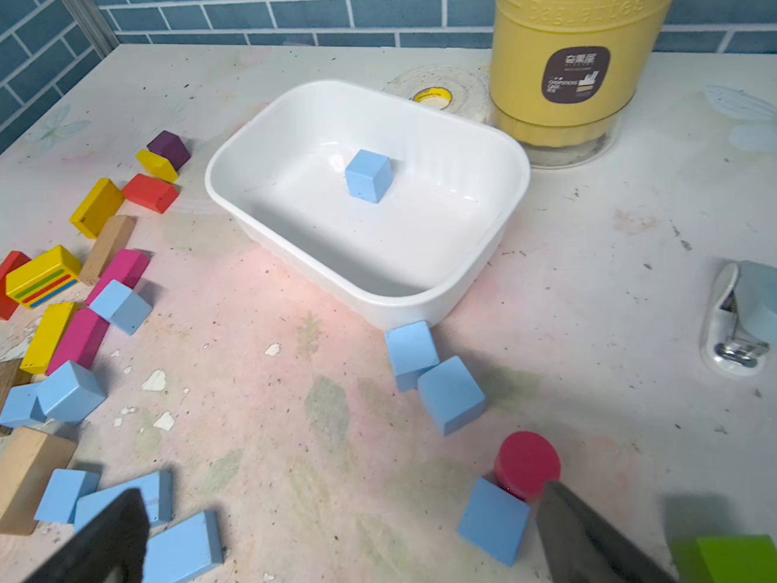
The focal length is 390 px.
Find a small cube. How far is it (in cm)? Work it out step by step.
Location: (371, 168)
Edge pixels: (346, 169), (391, 183)
Apparent size = √((391 - 346)² + (183 - 169)²) = 47 px
Real size ≈ 4.3 cm
Distance = focal length · real size / apparent size = 390 · 4.3 / 47 = 35.7 cm
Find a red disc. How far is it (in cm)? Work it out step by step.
Location: (527, 462)
Edge pixels: (501, 486), (549, 442)
Apparent size = √((549 - 501)² + (486 - 442)²) = 65 px
Real size ≈ 3.4 cm
Distance = focal length · real size / apparent size = 390 · 3.4 / 65 = 20.4 cm
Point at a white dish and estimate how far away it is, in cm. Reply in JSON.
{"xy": [399, 253], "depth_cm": 33.5}
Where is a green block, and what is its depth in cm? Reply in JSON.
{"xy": [733, 572], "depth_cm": 17.4}
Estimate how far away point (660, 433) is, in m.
0.23
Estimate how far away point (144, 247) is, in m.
0.42
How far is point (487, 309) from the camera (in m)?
0.30
